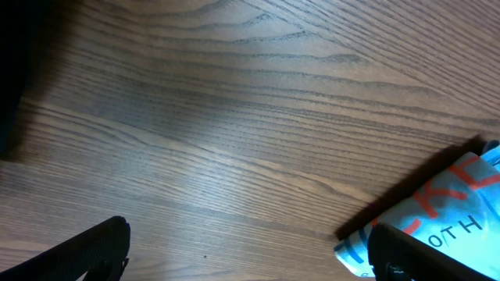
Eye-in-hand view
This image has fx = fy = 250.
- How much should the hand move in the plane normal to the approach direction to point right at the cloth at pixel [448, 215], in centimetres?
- Go 20.1 cm right and 10.7 cm down.
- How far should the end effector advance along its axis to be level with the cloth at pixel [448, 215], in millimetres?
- About 124 mm along the axis.
